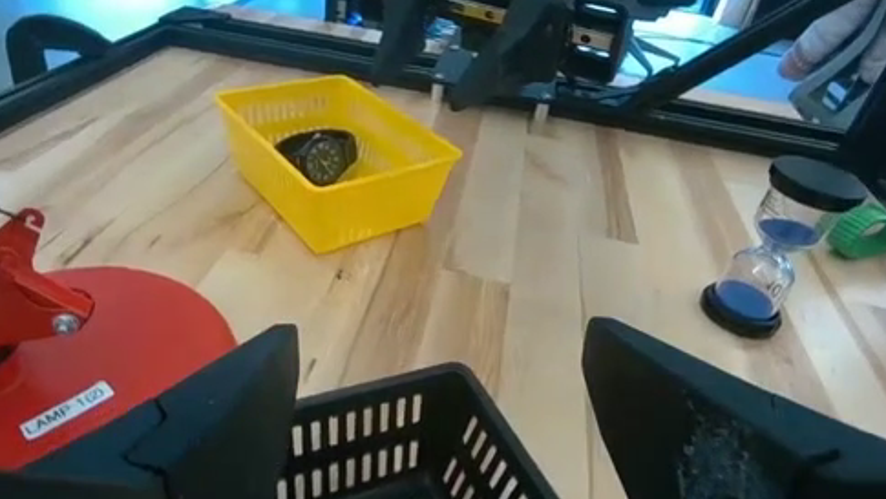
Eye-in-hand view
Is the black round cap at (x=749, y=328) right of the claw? yes
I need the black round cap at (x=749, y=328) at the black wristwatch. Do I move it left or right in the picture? left
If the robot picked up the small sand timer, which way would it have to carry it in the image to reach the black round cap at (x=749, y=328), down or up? down
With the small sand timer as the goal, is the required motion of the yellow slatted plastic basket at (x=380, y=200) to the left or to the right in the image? right
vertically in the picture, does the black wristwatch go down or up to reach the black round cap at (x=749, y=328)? down
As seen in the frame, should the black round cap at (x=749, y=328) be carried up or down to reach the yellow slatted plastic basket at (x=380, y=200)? up
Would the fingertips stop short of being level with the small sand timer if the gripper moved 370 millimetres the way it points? no
